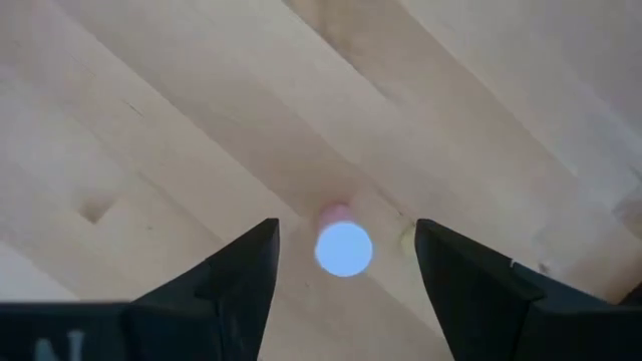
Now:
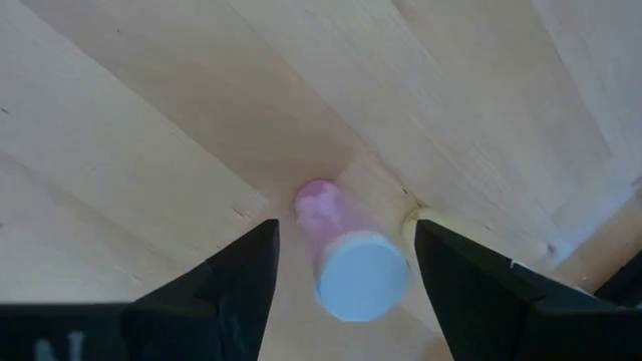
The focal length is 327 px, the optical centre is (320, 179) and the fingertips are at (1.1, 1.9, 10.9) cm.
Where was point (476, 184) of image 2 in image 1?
[460, 209]
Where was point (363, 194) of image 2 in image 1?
[368, 214]
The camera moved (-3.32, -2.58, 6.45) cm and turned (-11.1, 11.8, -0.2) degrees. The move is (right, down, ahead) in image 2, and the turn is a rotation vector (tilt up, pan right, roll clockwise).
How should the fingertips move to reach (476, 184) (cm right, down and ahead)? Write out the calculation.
Match in image 1: (460, 209)
Lens distortion: small
Corrected for the turn = (460, 209) rotated by (11.1, -11.8, 0.2) degrees = (386, 146)
Shift in x = 386 − 476 = -90 px
Pixels from centre = 386 − 320 = 66 px
Depth = (focal length × move right − pixels from centre × move ahead) ÷ shift = (327 × (-3.32) − 66 × 6.45) ÷ (-90) = (-1085.64 − 425.7) ÷ (-90) = -1511.34 ÷ (-90) = 16.8 cm
Right of the camera = (x − centre x) × depth ÷ focal length = (476 − 320) × 16.8 ÷ 327 = 8.0 cm
Down from the camera = (y − centre y) × depth ÷ focal length = (184 − 179) × 16.8 ÷ 327 = 0.3 cm
From the fingertips = (right, down, depth) − fingertips = (8.0, 0.3, 16.8) − (1.1, 1.9, 10.9) = (6.9, -1.6, 5.9) cm
If I closed now, would that point be between the fingertips? no
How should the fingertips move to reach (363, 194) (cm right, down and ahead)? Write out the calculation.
Match in image 1: (368, 214)
Lens distortion: small
Corrected for the turn = (368, 214) rotated by (11.1, -11.8, 0.2) degrees = (300, 150)
Shift in x = 300 − 363 = -63 px
Pixels from centre = 300 − 320 = -20 px
Depth = (focal length × move right − pixels from centre × move ahead) ÷ shift = (327 × (-3.32) − (-20) × 6.45) ÷ (-63) = (-1085.64 − (-129)) ÷ (-63) = -956.64 ÷ (-63) = 15.2 cm
Right of the camera = (x − centre x) × depth ÷ focal length = (363 − 320) × 15.2 ÷ 327 = 2.0 cm
Down from the camera = (y − centre y) × depth ÷ focal length = (194 − 179) × 15.2 ÷ 327 = 0.7 cm
From the fingertips = (right, down, depth) − fingertips = (2.0, 0.7, 15.2) − (1.1, 1.9, 10.9) = (0.9, -1.2, 4.3) cm
If I closed now, would that point be between the fingertips? no
